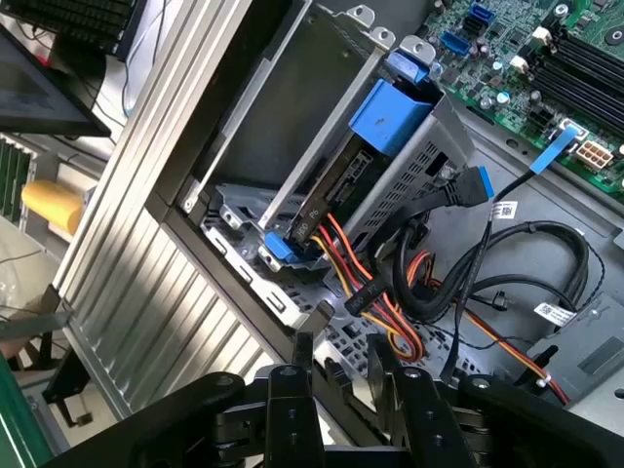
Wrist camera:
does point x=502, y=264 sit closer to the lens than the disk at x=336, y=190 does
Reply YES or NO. NO
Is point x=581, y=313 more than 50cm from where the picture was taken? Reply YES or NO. NO
